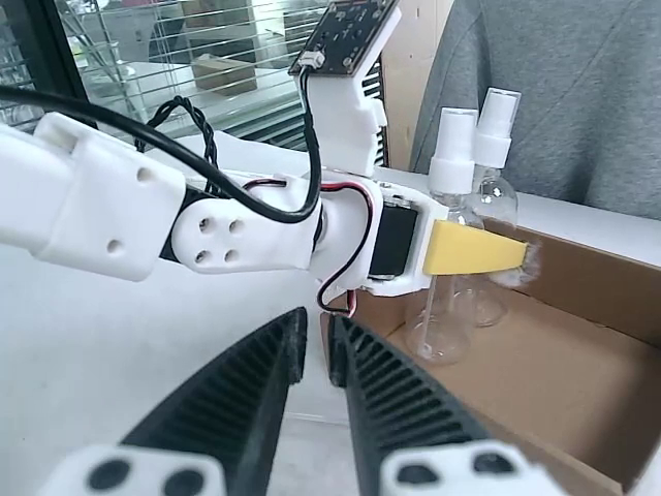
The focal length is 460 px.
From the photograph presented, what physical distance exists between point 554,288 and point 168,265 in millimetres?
331

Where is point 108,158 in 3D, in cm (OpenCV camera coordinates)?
(-6.2, -2.4, 12.4)

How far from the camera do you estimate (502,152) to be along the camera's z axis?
27.5 cm

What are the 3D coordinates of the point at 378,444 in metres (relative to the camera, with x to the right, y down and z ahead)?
(0.006, 0.036, 0.085)

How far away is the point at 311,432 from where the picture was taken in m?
0.268

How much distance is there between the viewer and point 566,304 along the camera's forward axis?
34.0 centimetres

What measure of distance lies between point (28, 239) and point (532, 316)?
0.315m

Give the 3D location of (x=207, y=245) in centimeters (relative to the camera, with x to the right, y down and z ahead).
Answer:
(-4.3, -0.1, 14.8)

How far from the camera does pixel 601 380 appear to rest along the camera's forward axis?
0.287m

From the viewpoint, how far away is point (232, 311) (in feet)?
1.214

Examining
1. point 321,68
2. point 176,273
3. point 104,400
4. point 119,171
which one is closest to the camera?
point 119,171

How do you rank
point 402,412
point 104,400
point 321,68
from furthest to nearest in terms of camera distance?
point 104,400, point 321,68, point 402,412

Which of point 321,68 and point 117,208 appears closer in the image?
point 117,208

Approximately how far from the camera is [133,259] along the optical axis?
0.449 feet

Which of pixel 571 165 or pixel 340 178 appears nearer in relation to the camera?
pixel 340 178

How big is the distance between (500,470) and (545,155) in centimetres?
49.5

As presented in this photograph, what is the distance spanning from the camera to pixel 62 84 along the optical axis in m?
0.604

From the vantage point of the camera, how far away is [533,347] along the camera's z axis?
1.035 feet

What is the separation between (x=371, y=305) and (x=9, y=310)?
0.308 meters

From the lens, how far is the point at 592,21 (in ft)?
1.362

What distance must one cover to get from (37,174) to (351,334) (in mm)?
89

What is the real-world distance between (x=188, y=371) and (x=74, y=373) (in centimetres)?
8.0

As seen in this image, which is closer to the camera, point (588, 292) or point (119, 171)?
point (119, 171)
